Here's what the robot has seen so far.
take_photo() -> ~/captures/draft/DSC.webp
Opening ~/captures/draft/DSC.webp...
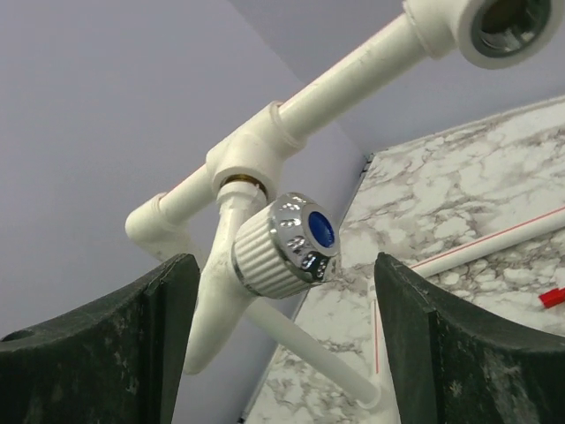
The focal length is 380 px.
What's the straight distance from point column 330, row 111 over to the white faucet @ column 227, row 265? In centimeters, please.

11 centimetres

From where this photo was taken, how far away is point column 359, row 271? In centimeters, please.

68 centimetres

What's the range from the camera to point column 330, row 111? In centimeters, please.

22 centimetres

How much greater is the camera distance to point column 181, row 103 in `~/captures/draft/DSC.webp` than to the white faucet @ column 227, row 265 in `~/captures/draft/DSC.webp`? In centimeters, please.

54 centimetres

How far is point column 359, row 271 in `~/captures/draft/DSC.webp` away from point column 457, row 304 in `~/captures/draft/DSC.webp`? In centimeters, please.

61 centimetres

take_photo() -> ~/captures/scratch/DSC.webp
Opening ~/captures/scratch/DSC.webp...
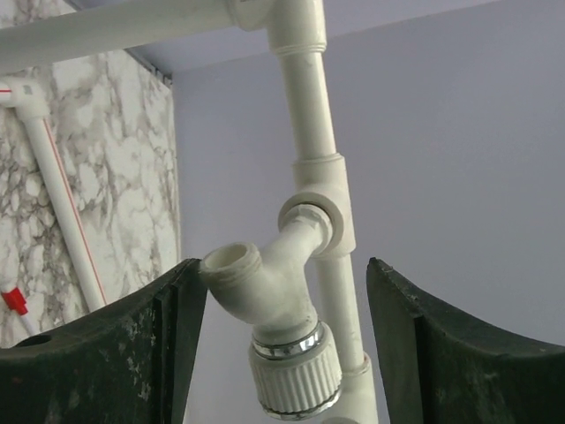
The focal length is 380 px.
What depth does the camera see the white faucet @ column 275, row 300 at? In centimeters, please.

14 centimetres

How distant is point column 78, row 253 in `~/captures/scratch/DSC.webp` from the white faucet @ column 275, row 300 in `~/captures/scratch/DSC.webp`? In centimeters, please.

47 centimetres

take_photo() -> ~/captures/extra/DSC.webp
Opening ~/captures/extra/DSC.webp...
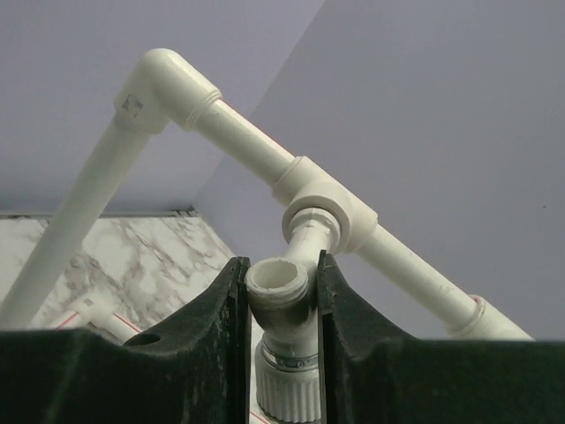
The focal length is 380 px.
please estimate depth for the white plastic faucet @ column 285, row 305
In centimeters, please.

13 centimetres

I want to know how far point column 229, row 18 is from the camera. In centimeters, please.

65 centimetres

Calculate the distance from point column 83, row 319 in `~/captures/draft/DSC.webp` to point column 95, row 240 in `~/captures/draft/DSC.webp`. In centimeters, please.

56 centimetres

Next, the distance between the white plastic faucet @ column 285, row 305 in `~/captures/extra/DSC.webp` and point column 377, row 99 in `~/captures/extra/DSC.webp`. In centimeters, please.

66 centimetres

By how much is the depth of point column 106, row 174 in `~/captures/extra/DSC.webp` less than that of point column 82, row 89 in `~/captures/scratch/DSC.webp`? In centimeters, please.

33 centimetres

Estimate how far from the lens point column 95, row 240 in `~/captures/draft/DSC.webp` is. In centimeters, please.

59 centimetres

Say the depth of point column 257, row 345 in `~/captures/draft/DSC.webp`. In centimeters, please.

73 centimetres

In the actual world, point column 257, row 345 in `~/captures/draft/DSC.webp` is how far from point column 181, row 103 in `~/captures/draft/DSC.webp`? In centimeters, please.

47 centimetres

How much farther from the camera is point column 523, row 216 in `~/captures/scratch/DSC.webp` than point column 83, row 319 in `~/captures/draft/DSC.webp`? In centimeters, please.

55 centimetres

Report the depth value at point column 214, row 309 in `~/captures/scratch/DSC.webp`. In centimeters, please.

79 centimetres

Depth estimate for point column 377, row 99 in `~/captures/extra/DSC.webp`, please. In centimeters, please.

71 centimetres

